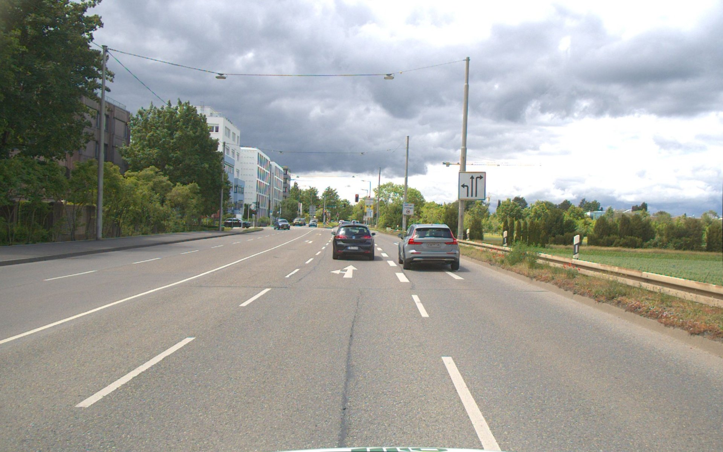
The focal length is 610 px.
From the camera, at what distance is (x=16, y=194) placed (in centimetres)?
2616

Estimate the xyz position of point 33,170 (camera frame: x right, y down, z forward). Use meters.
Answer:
(-15.31, -2.27, 27.89)

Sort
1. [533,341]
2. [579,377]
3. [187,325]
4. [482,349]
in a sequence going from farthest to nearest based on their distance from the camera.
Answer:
[187,325] → [533,341] → [482,349] → [579,377]

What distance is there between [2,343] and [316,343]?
386cm

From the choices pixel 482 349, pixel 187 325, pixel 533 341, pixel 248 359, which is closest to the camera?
pixel 248 359

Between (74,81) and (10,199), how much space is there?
827 centimetres

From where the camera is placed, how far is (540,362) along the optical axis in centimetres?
679

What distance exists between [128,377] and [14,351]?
193cm

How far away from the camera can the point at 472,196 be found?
111 feet

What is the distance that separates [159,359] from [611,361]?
5049 mm

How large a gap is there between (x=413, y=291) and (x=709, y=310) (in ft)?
20.9

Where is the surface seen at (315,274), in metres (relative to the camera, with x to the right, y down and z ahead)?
(-1.55, 1.47, 18.21)

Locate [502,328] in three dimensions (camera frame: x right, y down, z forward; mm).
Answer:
(2003, 1496, 8983)

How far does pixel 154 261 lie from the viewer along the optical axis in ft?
73.2

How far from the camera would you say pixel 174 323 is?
9.07 meters

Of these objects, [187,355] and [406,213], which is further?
[406,213]

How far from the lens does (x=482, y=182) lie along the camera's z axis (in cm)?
3366

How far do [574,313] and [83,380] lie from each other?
7.86 metres

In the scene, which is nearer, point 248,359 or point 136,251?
point 248,359

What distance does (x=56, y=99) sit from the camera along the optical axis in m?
30.1

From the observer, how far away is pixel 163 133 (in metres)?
59.8

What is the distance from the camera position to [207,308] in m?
10.6

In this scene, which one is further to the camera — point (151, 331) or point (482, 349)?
point (151, 331)
